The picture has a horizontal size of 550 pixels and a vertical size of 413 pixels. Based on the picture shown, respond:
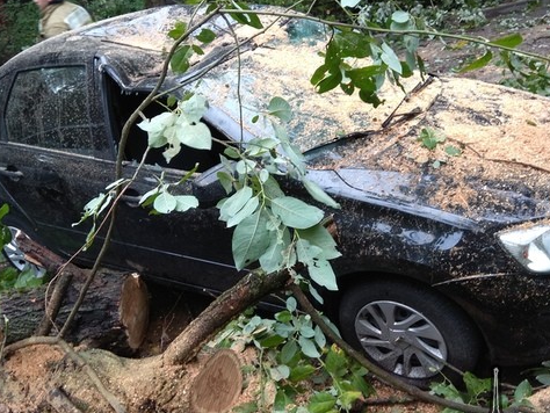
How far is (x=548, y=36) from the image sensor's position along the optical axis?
752 cm

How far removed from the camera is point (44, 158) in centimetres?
377

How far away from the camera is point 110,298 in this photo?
9.80 ft

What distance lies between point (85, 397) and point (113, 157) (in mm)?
1501

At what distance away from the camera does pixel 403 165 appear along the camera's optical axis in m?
2.95

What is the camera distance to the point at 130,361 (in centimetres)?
266

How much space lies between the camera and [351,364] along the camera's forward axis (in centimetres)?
286

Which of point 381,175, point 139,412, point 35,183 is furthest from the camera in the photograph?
point 35,183

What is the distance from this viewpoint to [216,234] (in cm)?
325

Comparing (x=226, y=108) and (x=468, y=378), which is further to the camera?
(x=226, y=108)

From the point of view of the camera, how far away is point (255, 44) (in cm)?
377

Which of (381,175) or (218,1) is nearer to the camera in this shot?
(218,1)

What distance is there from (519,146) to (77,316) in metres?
2.35

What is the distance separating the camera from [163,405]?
95.5 inches

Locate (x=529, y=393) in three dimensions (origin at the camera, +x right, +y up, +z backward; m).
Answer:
(0.97, -0.71, -2.25)

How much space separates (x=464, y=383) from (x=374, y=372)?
2.81ft

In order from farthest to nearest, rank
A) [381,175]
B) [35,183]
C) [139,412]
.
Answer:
1. [35,183]
2. [381,175]
3. [139,412]

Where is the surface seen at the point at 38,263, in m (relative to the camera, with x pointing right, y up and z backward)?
(-1.53, -0.37, -3.90)

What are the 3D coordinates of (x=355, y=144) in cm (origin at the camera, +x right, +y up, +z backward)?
(42, 33, -314)

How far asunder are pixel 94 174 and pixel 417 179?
1875 millimetres

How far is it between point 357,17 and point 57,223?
2485 millimetres

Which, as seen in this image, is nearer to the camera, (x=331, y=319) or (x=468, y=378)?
(x=468, y=378)

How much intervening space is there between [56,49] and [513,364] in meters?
3.16
